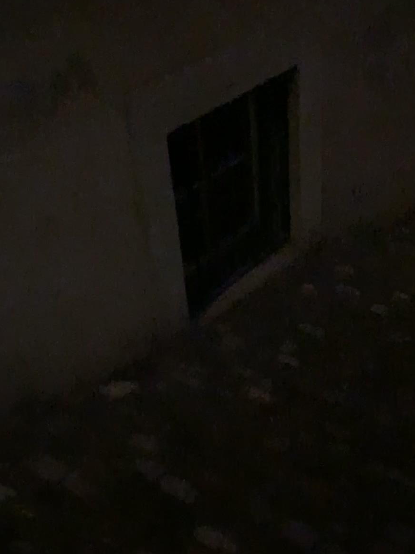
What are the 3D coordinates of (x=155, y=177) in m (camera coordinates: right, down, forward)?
(-0.16, -0.30, 2.31)

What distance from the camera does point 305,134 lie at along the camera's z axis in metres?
2.98

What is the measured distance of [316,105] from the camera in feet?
9.72

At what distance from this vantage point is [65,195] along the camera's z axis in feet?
6.59

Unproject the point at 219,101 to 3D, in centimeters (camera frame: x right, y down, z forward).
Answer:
(4, -58, 250)

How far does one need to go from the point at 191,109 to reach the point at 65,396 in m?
0.96

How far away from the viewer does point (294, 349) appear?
8.36 ft

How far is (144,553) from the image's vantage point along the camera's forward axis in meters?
1.66

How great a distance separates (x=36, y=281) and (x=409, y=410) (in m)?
1.13

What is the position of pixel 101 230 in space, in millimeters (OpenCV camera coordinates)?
(-304, -131, 2167)

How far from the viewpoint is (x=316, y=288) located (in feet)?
9.73

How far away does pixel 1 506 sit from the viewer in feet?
5.83

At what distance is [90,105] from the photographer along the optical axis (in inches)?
79.0

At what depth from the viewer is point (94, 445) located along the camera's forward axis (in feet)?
6.62

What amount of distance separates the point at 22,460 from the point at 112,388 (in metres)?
0.40

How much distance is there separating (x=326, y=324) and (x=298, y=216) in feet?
2.03
